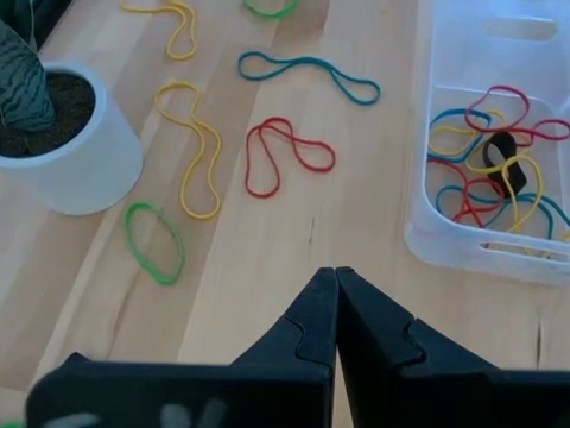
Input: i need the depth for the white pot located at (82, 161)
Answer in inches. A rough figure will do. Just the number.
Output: 10
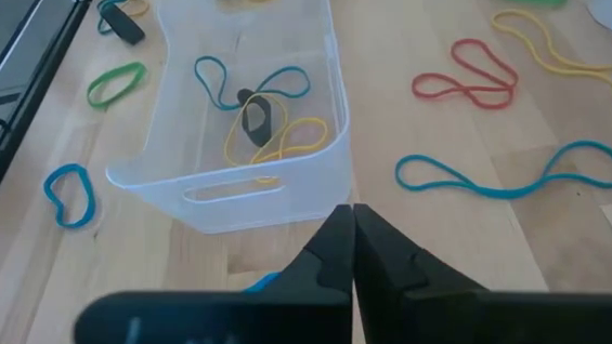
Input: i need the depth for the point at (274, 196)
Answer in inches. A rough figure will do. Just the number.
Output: 8
